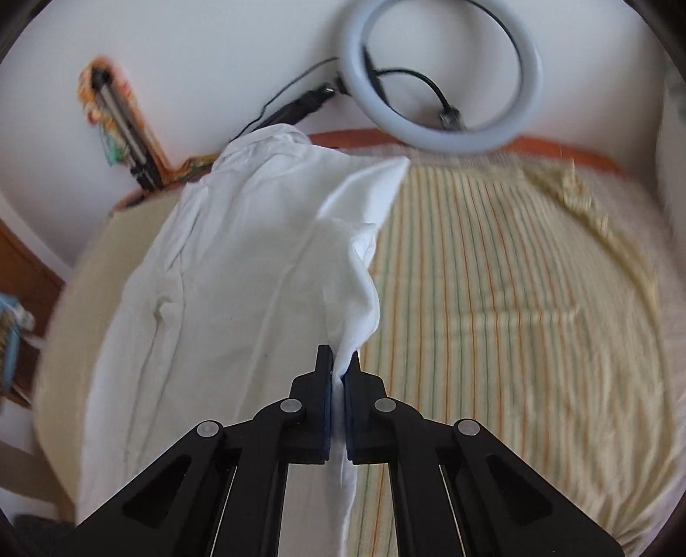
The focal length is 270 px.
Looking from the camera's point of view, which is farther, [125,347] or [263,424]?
[125,347]

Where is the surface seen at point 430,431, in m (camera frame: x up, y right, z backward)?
(-0.043, 0.025, -0.065)

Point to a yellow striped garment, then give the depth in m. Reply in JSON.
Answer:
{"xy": [495, 298], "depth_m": 0.158}

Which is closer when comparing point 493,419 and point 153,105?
point 493,419

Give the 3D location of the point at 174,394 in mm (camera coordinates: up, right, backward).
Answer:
(-90, -131, -165)

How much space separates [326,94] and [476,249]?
26.9 centimetres

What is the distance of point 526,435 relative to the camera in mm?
104

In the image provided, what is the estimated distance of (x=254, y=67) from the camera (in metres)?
0.287

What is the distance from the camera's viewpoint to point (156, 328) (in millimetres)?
201

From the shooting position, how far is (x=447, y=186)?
0.750 feet

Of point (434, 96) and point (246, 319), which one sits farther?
point (434, 96)

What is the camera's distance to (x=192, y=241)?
0.865 feet

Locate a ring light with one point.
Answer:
(447, 67)

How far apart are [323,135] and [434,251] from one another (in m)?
0.274

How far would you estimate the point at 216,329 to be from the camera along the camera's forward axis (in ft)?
0.644

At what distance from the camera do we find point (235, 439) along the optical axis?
0.064 metres

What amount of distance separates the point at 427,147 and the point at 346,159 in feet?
0.324

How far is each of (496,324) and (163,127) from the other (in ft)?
1.893

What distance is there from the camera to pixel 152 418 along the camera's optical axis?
149 millimetres
